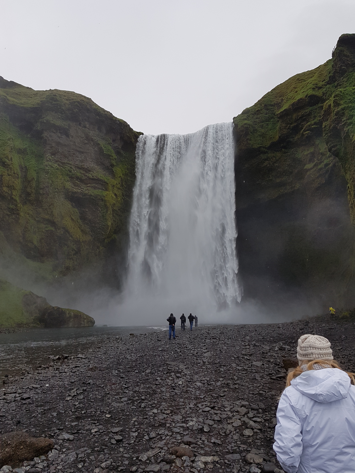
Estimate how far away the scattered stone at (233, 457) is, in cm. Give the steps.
Edges: (224, 457), (240, 456)
True span ≈ 22.5 cm
Span in pixels = √((240 - 224)² + (457 - 456)²) = 16 px
Focal length ≈ 290 px
Distance from the camera = focal length · true span / span in pixels = 290 · 22.5 / 16 = 407.8 cm
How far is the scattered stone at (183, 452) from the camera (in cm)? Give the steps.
Edges: (171, 452), (192, 452)
True span ≈ 30.3 cm
Span in pixels = 192 - 171 = 21 px
Distance from the camera = focal length · true span / span in pixels = 290 · 30.3 / 21 = 418.4 cm
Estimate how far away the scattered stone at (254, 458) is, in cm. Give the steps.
Edges: (244, 457), (263, 459)
True span ≈ 25.2 cm
Span in pixels = √((263 - 244)² + (459 - 457)²) = 19 px
Distance from the camera = focal length · true span / span in pixels = 290 · 25.2 / 19 = 384.6 cm
